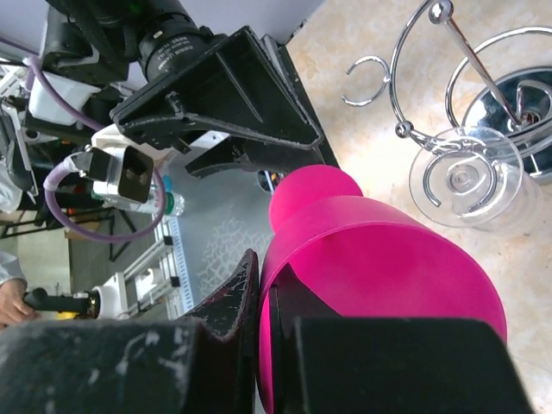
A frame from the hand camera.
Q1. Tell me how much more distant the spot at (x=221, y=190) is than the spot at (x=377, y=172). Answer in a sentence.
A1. The distance from the camera to the spot at (x=221, y=190) minus the distance to the spot at (x=377, y=172) comes out to 27.1 cm.

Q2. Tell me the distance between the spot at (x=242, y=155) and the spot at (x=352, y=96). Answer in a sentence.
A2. Measured point to point, the spot at (x=242, y=155) and the spot at (x=352, y=96) are 39.3 cm apart.

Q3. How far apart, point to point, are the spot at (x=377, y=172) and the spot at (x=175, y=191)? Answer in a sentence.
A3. The spot at (x=377, y=172) and the spot at (x=175, y=191) are 60.7 cm apart.

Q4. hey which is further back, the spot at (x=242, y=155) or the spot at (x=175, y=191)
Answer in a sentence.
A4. Between the spot at (x=242, y=155) and the spot at (x=175, y=191), the one lying at greater depth is the spot at (x=175, y=191).

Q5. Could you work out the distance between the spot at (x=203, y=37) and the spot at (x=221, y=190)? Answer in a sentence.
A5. The segment joining the spot at (x=203, y=37) and the spot at (x=221, y=190) has a length of 58.5 cm.

